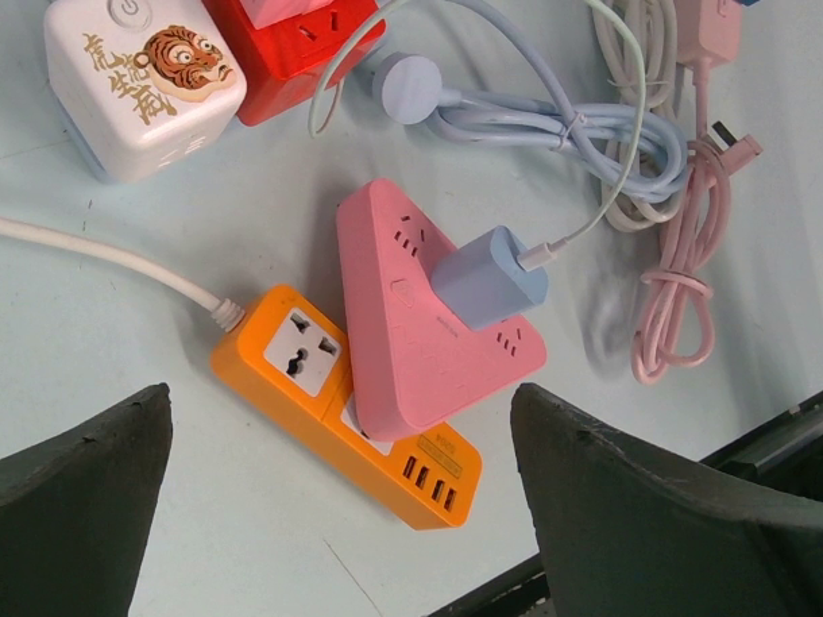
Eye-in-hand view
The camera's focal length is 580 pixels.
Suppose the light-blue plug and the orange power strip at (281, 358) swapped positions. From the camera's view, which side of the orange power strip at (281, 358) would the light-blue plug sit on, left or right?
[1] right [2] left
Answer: [2] left
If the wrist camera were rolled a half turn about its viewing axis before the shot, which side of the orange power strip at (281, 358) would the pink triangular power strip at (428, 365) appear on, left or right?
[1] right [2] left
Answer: [2] left
